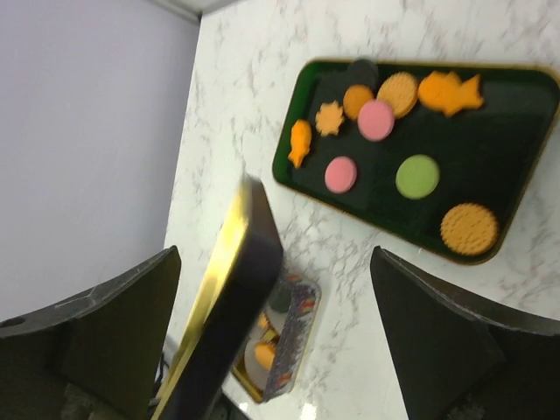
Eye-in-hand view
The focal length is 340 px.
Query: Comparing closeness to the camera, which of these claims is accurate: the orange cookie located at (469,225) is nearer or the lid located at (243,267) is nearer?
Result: the lid is nearer
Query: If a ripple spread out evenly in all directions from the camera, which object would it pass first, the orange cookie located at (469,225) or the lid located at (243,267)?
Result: the lid
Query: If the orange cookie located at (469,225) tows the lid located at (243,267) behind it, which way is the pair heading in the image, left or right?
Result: right
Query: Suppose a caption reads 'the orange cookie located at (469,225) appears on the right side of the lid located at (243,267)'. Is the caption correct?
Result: yes
